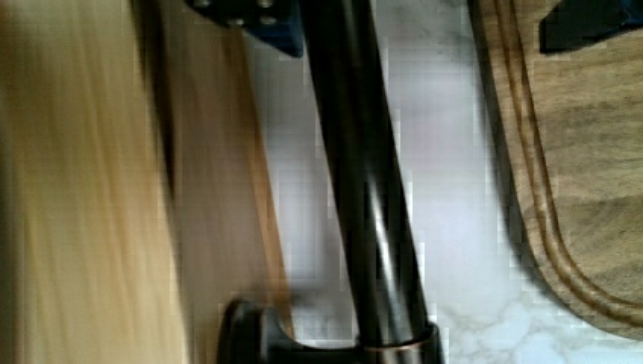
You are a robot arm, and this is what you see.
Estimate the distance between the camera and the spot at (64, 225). Roughly 9.5 centimetres.
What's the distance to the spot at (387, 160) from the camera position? Roughly 12.9 centimetres.
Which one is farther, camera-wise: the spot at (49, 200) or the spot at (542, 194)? The spot at (542, 194).
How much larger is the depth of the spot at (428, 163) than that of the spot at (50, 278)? Roughly 12.5 centimetres.
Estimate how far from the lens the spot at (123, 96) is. Roughly 9.5 centimetres.
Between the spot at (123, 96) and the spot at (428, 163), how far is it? Roughly 15.4 centimetres.
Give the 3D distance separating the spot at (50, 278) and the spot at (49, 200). Roughly 1.6 centimetres.
